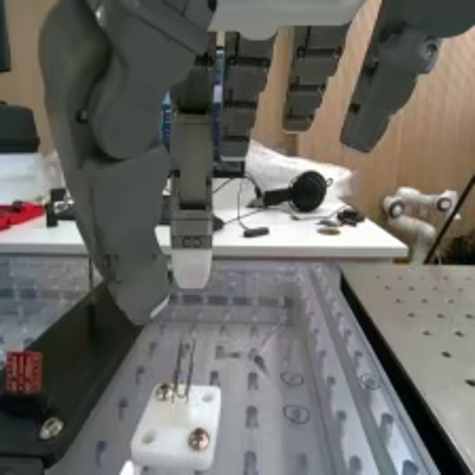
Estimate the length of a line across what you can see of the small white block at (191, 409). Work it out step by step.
Real size ~ 3.9 cm
Opposite edges: (147, 403), (218, 414)
Apparent size = sqrt((218 - 147)**2 + (414 - 403)**2) = 72 px
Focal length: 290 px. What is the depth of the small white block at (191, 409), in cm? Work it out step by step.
Depth = focal length * real size / apparent size = 290 * 3.9 / 72 = 15.7 cm
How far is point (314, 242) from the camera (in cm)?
65.5
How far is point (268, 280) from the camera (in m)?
0.32
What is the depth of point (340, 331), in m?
0.23
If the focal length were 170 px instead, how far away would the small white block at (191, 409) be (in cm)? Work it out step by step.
Depth = focal length * real size / apparent size = 170 * 3.9 / 72 = 9.2 cm
